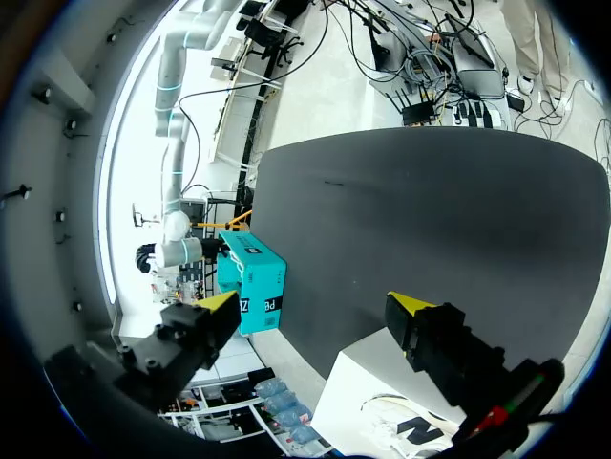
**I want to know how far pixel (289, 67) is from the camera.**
About 2.45 meters from the camera.

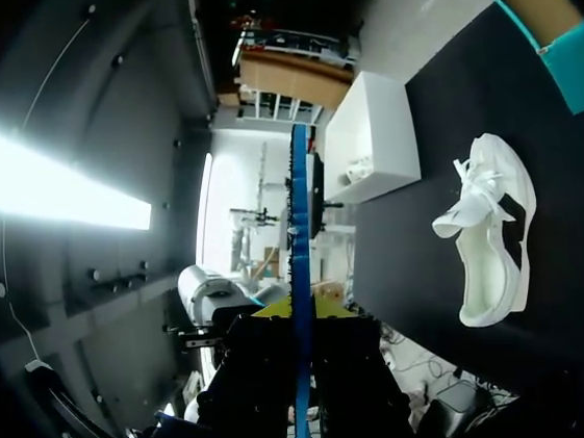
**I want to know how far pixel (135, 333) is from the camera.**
About 2.75 meters from the camera.

